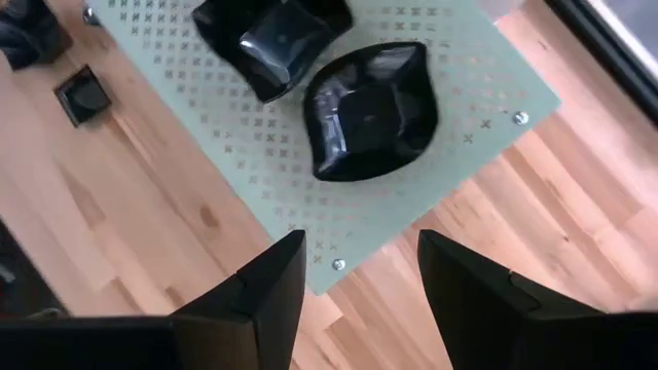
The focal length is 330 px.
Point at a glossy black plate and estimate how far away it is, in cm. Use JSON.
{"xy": [371, 109], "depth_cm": 22.4}
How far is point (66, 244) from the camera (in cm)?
45.8
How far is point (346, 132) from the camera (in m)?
0.23
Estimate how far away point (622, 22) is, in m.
0.35
